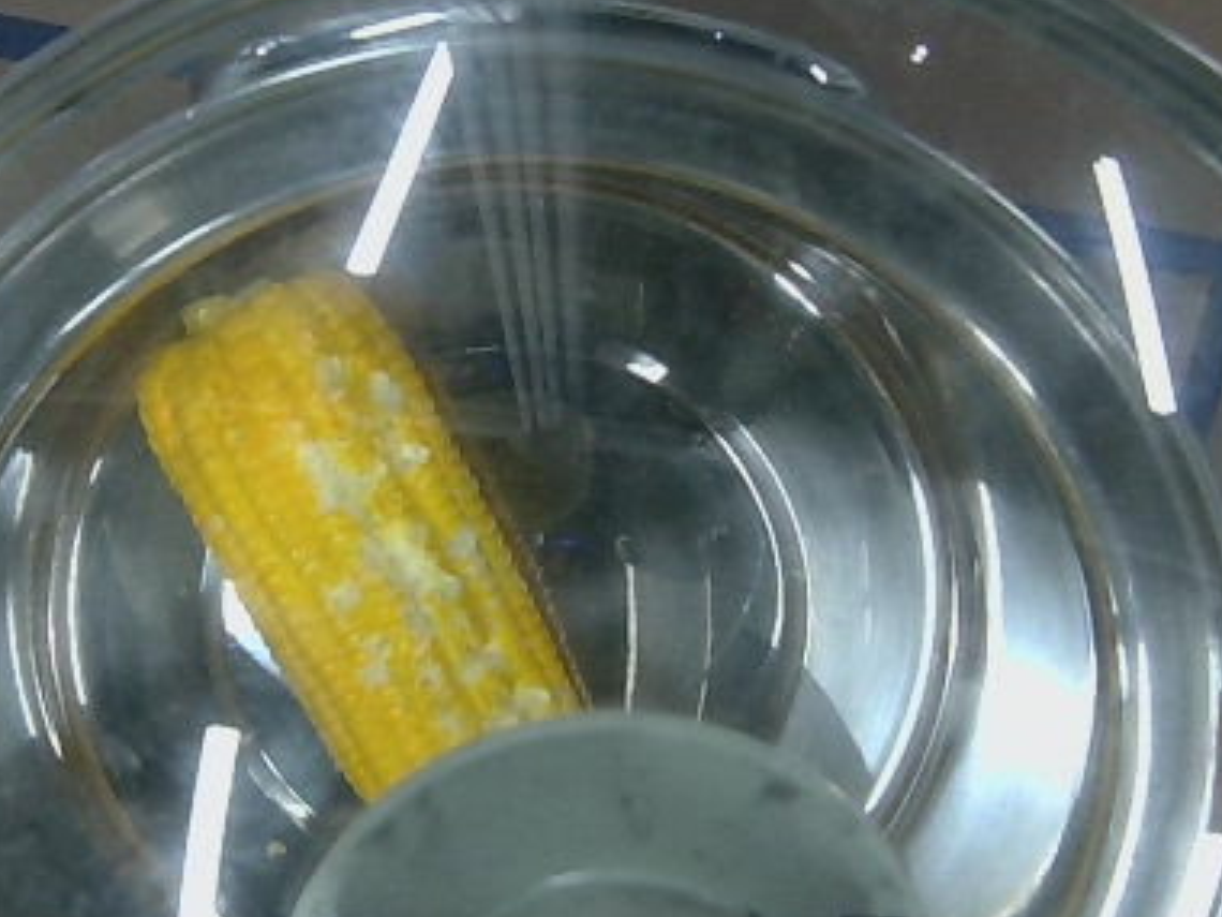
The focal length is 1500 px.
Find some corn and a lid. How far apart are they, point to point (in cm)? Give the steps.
Corn: at (310, 455), depth ~ 26.7 cm
Lid: at (766, 439), depth ~ 29.4 cm
Difference in the image plane ~ 8.6 cm
Depth difference = 29.4 - 26.7 = 2.7 cm
Total distance = sqrt(difference in the image plane**2 + depth difference**2) = sqrt(8.6**2 + 2.7**2) = 9.0 cm
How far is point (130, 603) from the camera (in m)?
0.276
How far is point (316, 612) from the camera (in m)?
0.273
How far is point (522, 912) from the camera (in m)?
0.141
